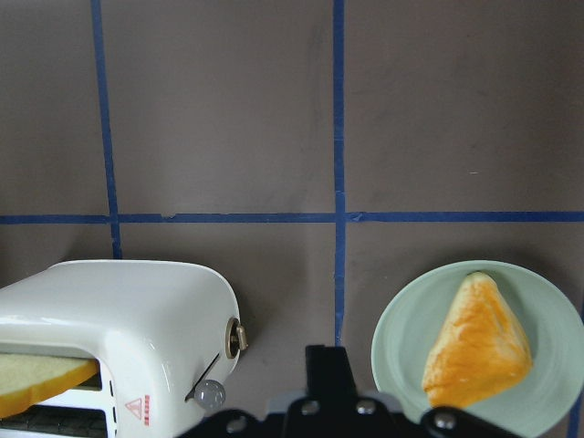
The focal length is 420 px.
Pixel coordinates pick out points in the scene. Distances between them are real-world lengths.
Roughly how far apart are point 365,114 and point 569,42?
185 millimetres

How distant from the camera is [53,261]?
484 mm

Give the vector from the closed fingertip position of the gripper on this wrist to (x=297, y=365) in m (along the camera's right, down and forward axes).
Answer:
(-0.007, 0.102, 0.302)

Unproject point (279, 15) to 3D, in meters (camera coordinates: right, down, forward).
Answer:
(-0.013, -0.192, 0.401)

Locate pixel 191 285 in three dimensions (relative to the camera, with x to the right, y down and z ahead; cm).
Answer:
(-9.6, 6.2, 39.6)

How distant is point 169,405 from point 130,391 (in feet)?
0.099

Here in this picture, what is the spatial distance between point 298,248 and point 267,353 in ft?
0.407

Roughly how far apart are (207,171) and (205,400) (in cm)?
22.2

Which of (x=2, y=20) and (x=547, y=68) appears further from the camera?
(x=2, y=20)

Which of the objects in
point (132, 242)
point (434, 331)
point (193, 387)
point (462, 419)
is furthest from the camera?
point (132, 242)

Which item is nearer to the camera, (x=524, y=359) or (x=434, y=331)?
(x=524, y=359)

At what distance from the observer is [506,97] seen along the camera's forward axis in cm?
38.4

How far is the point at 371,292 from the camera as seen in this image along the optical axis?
0.436 m

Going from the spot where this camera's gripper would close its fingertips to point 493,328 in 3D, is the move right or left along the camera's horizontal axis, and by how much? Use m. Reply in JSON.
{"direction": "right", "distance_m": 0.167}

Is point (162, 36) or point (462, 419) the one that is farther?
point (162, 36)

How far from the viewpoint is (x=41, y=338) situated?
0.310 metres

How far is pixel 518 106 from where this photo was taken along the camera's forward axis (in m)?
0.384

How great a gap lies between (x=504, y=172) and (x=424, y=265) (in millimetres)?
115

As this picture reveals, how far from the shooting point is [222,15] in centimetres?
40.9

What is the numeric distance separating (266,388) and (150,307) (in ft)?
0.645

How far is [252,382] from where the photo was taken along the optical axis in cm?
47.4

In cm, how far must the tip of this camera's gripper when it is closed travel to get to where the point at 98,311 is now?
23.3

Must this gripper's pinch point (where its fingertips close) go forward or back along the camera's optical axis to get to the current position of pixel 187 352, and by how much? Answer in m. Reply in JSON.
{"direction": "forward", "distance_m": 0.173}

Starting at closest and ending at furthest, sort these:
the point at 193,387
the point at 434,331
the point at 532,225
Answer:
the point at 193,387, the point at 532,225, the point at 434,331

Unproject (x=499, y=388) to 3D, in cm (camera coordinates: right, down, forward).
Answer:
(19.3, 15.9, 39.8)

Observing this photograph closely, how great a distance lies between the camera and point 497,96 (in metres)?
0.386

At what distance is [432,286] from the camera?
41.5 cm
